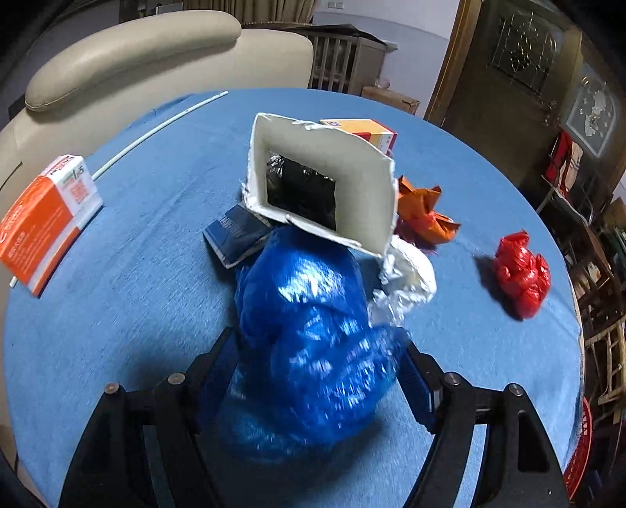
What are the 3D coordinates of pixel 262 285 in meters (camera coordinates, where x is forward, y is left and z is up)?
(0.090, 0.019, -0.007)

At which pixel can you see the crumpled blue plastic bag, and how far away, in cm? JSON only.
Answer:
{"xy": [308, 324], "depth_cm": 8.5}

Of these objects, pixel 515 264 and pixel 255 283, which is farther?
pixel 515 264

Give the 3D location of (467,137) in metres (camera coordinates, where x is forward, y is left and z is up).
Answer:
(1.695, -1.491, 1.253)

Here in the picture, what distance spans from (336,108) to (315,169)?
15.99 inches

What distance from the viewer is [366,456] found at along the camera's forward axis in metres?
0.101

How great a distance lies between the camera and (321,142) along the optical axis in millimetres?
83

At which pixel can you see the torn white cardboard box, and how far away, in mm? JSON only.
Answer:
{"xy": [324, 187], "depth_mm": 105}

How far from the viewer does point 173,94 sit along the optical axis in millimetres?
360

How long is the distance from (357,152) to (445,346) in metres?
0.141

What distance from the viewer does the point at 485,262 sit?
20.1 centimetres

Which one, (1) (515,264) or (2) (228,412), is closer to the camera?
(2) (228,412)

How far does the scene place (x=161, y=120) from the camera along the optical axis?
12.42 inches

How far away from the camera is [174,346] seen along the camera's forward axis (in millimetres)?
124

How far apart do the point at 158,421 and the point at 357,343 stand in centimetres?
7.5

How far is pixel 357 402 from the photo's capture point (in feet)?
0.264

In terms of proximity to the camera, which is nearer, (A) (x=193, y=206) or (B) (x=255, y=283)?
(B) (x=255, y=283)

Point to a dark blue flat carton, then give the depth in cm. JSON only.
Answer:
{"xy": [236, 238], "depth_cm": 15.0}

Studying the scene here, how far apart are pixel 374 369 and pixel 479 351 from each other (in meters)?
0.122

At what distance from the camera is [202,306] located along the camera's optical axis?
0.143 metres
